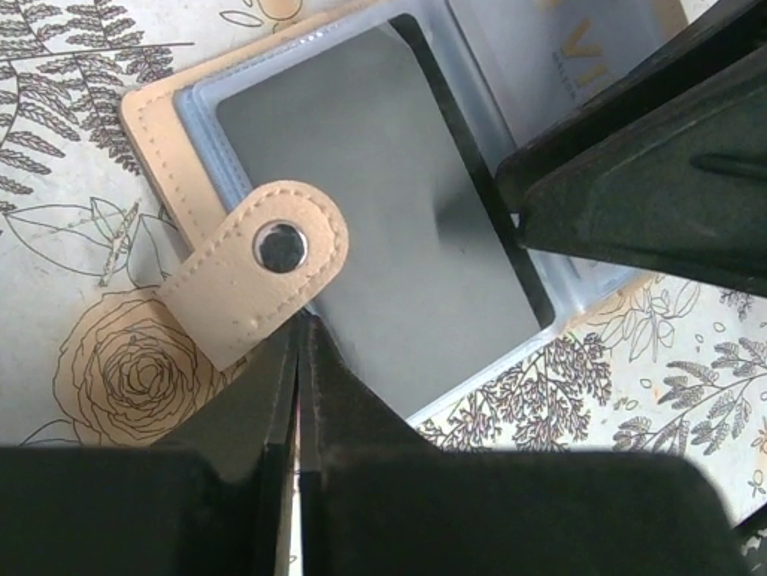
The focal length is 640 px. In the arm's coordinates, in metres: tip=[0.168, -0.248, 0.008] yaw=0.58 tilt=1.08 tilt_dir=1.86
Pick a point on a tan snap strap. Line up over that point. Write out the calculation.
Tan snap strap: at (257, 270)
Where the gripper would land: (287, 330)
Gap right in the picture ≈ -0.020 m
Gap up in the picture ≈ 0.012 m
Picture right, in the arm's axes = (cos(yaw), sin(yaw)) = (cos(0.58), sin(0.58)) = (0.836, 0.548)
Picture up, in the arm's axes = (-sin(yaw), cos(yaw)) = (-0.548, 0.836)
Move = gap right × picture right + gap up × picture up = -0.020 × (0.836, 0.548) + 0.012 × (-0.548, 0.836) = (-0.023, -0.001) m
New position = tip + move = (0.168, -0.248) + (-0.023, -0.001) = (0.145, -0.249) m
Length of the move = √((-0.023)² + (-0.001)²) = 0.023 m
Lined up already (within 0.02 m)? 0.023 ≥ 0.02, so no
